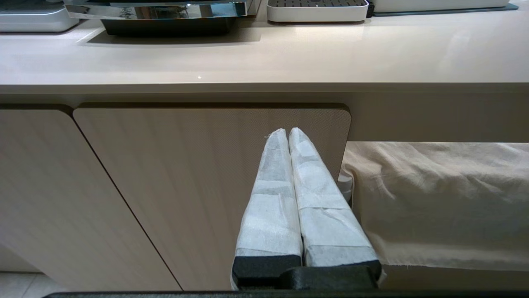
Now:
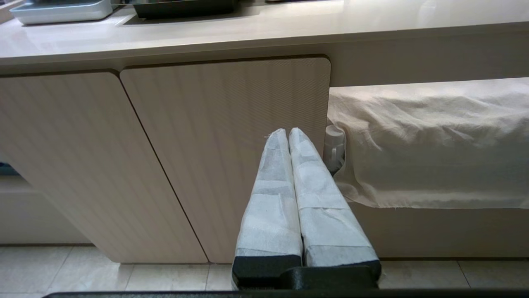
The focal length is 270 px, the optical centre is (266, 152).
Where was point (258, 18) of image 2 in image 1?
[259, 46]
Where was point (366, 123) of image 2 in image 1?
[378, 166]
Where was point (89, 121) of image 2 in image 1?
[38, 162]
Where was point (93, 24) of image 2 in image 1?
[50, 38]
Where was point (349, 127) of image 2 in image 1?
[359, 171]
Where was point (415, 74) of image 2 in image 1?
[456, 133]
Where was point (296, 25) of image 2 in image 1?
[308, 61]
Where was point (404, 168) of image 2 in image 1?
[419, 219]
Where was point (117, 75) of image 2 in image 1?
[69, 113]
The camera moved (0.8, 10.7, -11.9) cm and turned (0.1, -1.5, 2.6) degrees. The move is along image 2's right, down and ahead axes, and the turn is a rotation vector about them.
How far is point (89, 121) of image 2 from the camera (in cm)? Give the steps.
Same point in image 1: (38, 162)
Lens distortion: small
Corrected for the turn = (38, 162) rotated by (-0.1, 1.5, -2.6) degrees = (51, 172)
Shift in y = 172 − 121 = 51 px
Pixels from centre = 172 − 152 = 20 px
Depth = (focal length × move down − pixels from centre × move ahead) / shift = (270 × 10.7 − 20 × (-11.9)) / 51 = (2889 − (-238)) / 51 = 3127 / 51 = 61.3 cm
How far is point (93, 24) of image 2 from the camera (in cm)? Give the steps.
Same point in image 1: (50, 38)
Lens distortion: small
Corrected for the turn = (50, 38) rotated by (-0.1, 1.5, -2.6) degrees = (57, 50)
Shift in x = 57 − 93 = -36 px
Pixels from centre = 57 − 266 = -209 px
Depth = (focal length × move right − pixels from centre × move ahead) / shift = (270 × 0.8 − (-209) × (-11.9)) / (-36) = (216 − 2487.1) / (-36) = -2271.1 / (-36) = 63.1 cm
